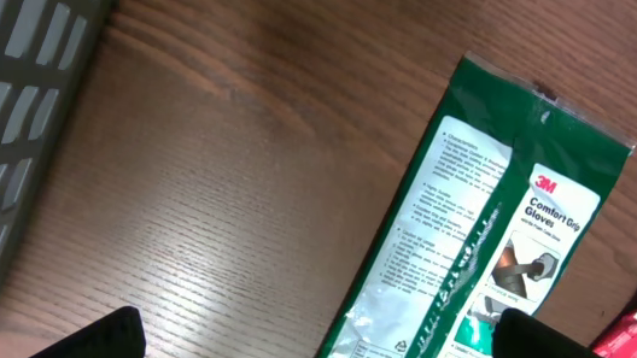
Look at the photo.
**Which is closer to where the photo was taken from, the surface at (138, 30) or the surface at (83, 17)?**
The surface at (83, 17)

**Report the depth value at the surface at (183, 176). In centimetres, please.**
24.7 centimeters

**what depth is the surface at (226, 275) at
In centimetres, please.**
25.7 centimeters

